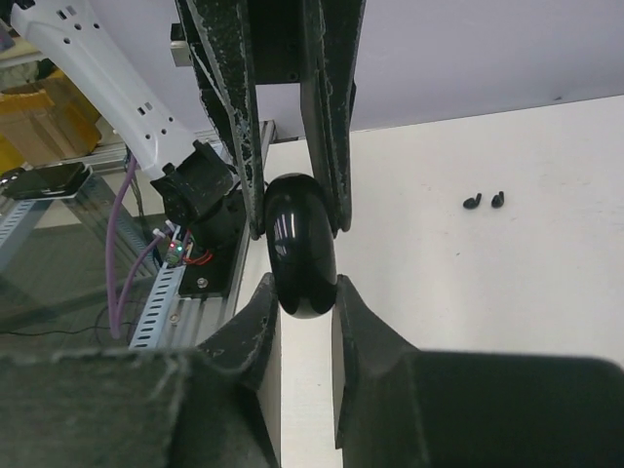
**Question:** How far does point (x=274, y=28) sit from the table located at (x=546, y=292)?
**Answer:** about 39.0 cm

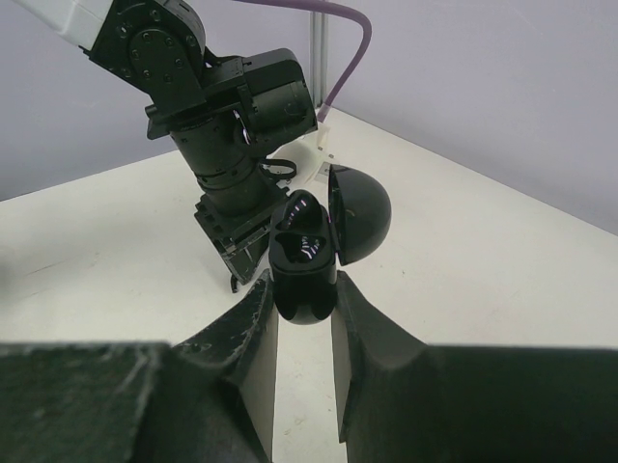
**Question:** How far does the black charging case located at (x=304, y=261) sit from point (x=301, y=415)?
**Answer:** about 25.6 cm

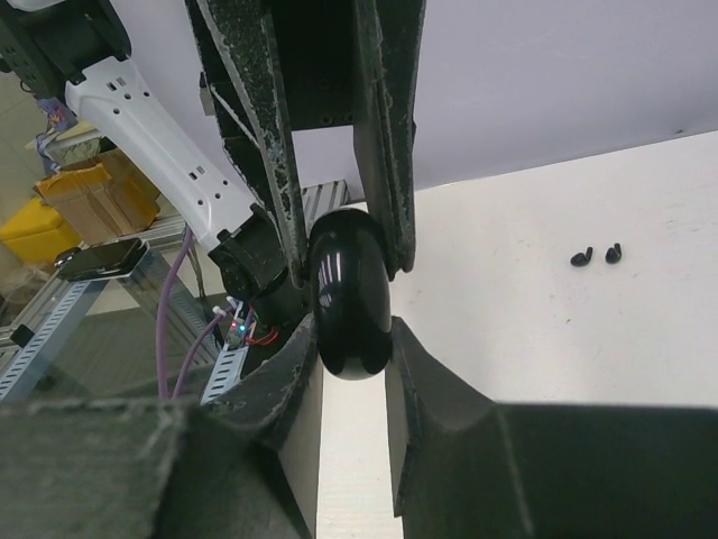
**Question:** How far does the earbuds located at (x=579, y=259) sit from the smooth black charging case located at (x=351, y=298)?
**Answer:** about 43.6 cm

